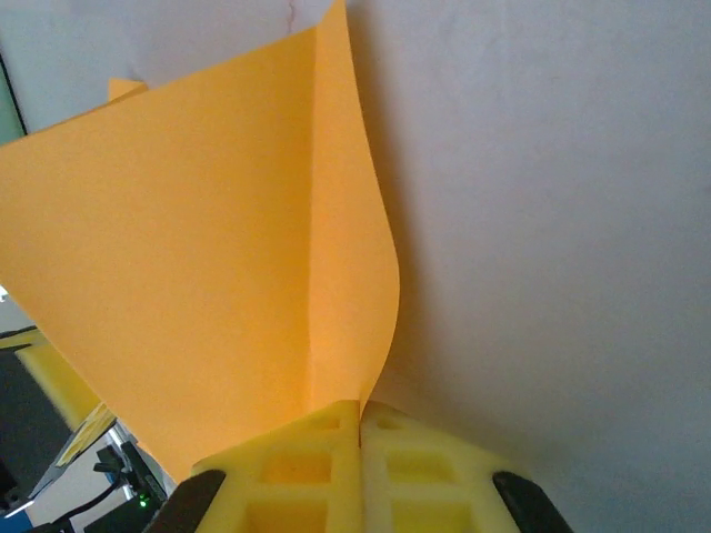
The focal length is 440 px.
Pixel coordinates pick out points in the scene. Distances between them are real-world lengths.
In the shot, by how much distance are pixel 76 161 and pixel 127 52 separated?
2.26 inches

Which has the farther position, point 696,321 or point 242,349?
point 242,349

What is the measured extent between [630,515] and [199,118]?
110 mm

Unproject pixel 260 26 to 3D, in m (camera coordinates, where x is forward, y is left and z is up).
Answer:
(0.092, 0.020, 0.051)

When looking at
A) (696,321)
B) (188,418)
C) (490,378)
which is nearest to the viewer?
(696,321)

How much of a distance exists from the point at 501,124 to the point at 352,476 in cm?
5.4

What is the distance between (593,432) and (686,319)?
0.023m

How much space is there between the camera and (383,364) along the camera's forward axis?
93 mm

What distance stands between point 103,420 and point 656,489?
0.654 feet

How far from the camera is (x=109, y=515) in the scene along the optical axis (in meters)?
0.409

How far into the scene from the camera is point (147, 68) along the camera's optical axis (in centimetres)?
14.0

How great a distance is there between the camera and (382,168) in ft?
0.260

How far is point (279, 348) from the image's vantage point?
118 millimetres

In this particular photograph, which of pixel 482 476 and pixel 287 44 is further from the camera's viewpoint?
pixel 287 44

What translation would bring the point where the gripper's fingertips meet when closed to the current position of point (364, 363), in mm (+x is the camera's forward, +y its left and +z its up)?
(4, -1, 12)

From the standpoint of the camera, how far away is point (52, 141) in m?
0.113

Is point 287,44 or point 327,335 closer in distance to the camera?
point 287,44

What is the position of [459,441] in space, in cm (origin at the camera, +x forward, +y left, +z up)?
(7.2, -1.8, -2.9)

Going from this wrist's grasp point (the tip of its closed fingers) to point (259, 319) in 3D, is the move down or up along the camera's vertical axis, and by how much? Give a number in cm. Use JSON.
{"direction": "up", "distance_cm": 2.0}

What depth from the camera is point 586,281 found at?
0.193ft

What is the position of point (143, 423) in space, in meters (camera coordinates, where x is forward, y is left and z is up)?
(0.139, 0.067, -0.050)

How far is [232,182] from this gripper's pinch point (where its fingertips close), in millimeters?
61

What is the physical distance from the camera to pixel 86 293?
125 mm

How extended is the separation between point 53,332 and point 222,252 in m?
0.066

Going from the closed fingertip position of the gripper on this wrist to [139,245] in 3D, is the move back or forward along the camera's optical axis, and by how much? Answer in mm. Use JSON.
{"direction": "forward", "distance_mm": 23}

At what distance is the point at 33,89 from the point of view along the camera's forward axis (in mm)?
272

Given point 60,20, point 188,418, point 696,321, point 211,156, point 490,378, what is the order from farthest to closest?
point 60,20
point 188,418
point 211,156
point 490,378
point 696,321
